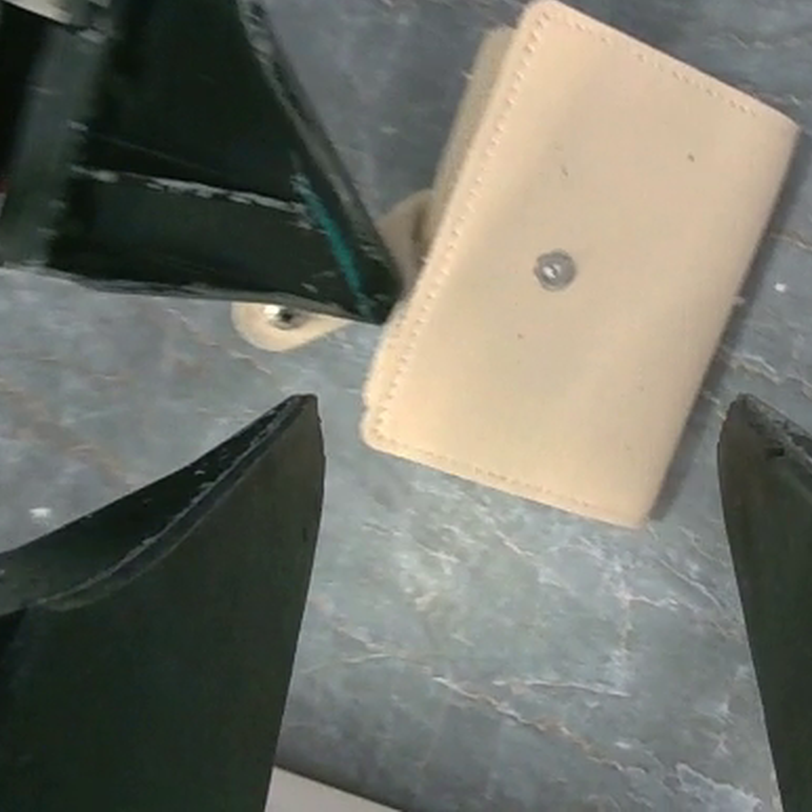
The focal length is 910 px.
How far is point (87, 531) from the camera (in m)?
0.090
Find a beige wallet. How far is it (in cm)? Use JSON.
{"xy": [587, 224], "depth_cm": 19.9}
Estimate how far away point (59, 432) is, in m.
0.304
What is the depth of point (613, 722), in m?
0.229
